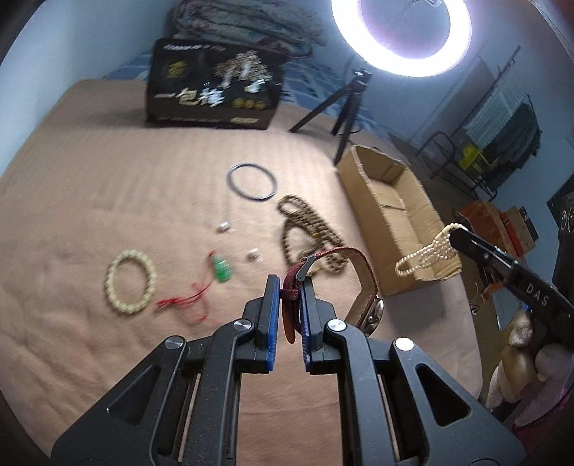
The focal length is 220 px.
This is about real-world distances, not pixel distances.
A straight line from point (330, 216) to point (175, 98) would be 31.1 cm long.
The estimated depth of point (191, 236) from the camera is 22.8 cm.
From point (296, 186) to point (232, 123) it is 16.8 cm.
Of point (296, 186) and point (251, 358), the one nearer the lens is point (251, 358).
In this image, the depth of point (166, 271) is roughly 19.7 cm.
